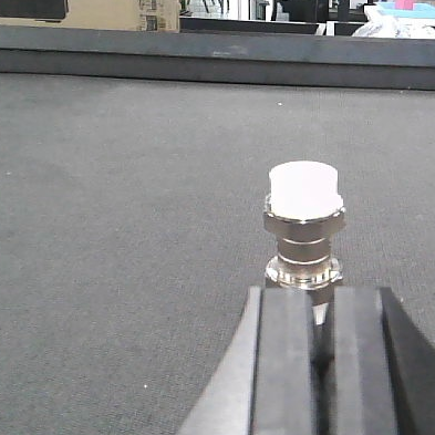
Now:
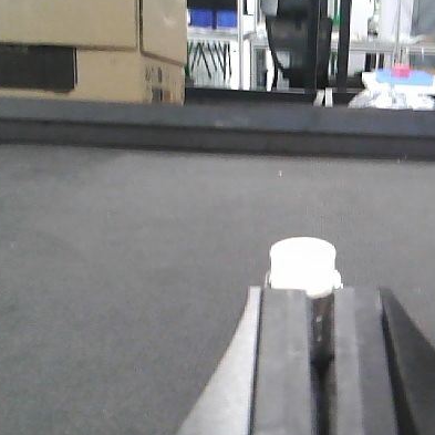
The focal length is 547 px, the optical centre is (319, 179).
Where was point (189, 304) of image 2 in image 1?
[190, 230]
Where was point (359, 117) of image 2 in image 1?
[361, 47]
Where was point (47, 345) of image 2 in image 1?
[47, 268]
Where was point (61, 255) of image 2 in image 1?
[59, 182]
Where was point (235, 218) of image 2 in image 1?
[234, 148]
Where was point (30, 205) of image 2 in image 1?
[26, 134]
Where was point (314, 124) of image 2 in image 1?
[315, 54]
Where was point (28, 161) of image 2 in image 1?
[22, 91]
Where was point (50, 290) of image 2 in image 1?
[49, 216]
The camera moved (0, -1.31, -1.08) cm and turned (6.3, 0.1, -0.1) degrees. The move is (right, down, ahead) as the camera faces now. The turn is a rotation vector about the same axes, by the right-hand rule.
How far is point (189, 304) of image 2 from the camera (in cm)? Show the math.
Match in image 1: (190, 230)
Lens distortion: small
Corrected for the turn = (190, 230) rotated by (-6.3, -0.1, 0.1) degrees = (187, 291)
Shift in y = 291 − 304 = -13 px
Pixels from centre = 291 − 179 = 112 px
Depth = (focal length × move down − pixels from centre × move ahead) / shift = (547 × (-1.31) − 112 × (-1.08)) / (-13) = (-716.57 − (-120.96)) / (-13) = -595.61 / (-13) = 45.8 cm
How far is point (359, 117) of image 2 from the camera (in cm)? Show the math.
Match in image 1: (361, 47)
Lens distortion: small
Corrected for the turn = (361, 47) rotated by (-6.3, -0.1, 0.1) degrees = (359, 109)
Shift in y = 109 − 117 = -8 px, too small to triangulate
Estimated depth ≈ 89.0 cm
